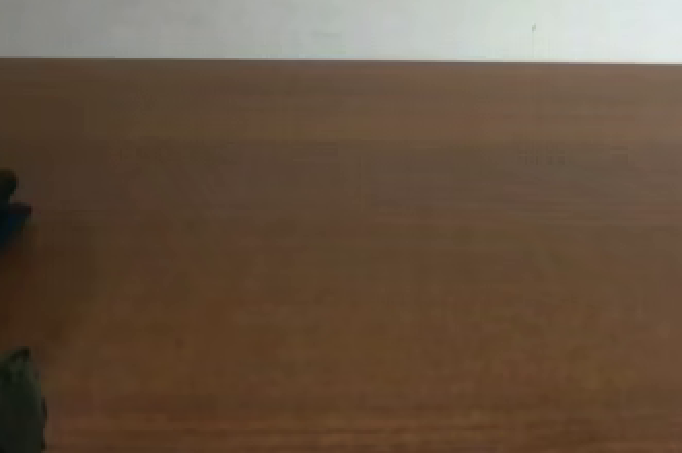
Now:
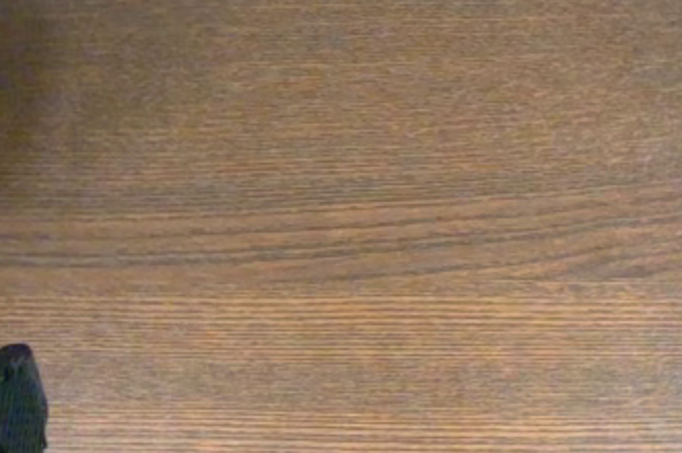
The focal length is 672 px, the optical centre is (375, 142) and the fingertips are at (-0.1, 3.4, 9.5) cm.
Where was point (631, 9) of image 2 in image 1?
[587, 283]
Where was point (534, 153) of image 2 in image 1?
[520, 379]
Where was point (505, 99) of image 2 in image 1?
[488, 340]
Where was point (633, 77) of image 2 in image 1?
[598, 327]
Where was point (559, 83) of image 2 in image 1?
[534, 330]
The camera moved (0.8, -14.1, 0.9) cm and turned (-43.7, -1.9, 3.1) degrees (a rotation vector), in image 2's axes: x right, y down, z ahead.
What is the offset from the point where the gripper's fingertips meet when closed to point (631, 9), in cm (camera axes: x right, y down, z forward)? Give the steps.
In image 1: (587, 283)
Lens distortion: small
Corrected for the turn = (587, 283) rotated by (43.7, 1.9, -3.1) degrees = (642, -293)
Parallax in y = -293 − 9 = -302 px
Pixels from centre = -293 − 142 = -435 px
Depth = (focal length × move down − pixels from centre × move ahead) / parallax = (672 × (-14.1) − (-435) × 0.9) / (-302) = (-9475.2 − (-391.5)) / (-302) = -9083.7 / (-302) = 30.1 cm
Right of the camera = (x − centre x) × depth / focal length = (631 − 375) × 30.1 / 672 = 11.5 cm
Down from the camera = (y − centre y) × depth / focal length = (9 − 142) × 30.1 / 672 = -6.0 cm
Offset = (right, down, depth) − fingertips = (11.5, -6.0, 30.1) − (-0.1, 3.4, 9.5) = (11.6, -9.4, 20.6) cm
Would the fingertips close on that exact spot? no
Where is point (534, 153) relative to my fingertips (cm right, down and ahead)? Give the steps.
In image 1: (520, 379)
Lens distortion: small
Corrected for the turn = (520, 379) rotated by (43.7, 1.9, -3.1) degrees = (549, -171)
Parallax in y = -171 − 153 = -324 px
Pixels from centre = -171 − 142 = -313 px
Depth = (focal length × move down − pixels from centre × move ahead) / parallax = (672 × (-14.1) − (-313) × 0.9) / (-324) = (-9475.2 − (-281.7)) / (-324) = -9193.5 / (-324) = 28.4 cm
Right of the camera = (x − centre x) × depth / focal length = (534 − 375) × 28.4 / 672 = 6.7 cm
Down from the camera = (y − centre y) × depth / focal length = (153 − 142) × 28.4 / 672 = 0.5 cm
Offset = (right, down, depth) − fingertips = (6.7, 0.5, 28.4) − (-0.1, 3.4, 9.5) = (6.8, -2.9, 18.9) cm
Would the fingertips close on that exact spot? no
